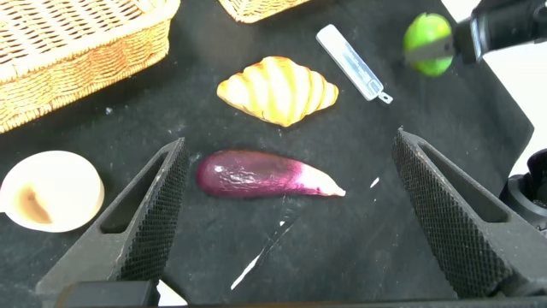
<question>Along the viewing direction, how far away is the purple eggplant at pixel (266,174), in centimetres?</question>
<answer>26.5</answer>
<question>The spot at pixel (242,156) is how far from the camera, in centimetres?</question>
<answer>26.0</answer>
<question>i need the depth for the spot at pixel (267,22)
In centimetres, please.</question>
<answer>37.2</answer>
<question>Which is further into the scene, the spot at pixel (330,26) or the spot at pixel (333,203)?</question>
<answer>spot at pixel (330,26)</answer>
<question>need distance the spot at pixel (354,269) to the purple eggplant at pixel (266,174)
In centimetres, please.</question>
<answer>15.5</answer>
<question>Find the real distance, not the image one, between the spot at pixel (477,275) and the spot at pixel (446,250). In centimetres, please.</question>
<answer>1.4</answer>
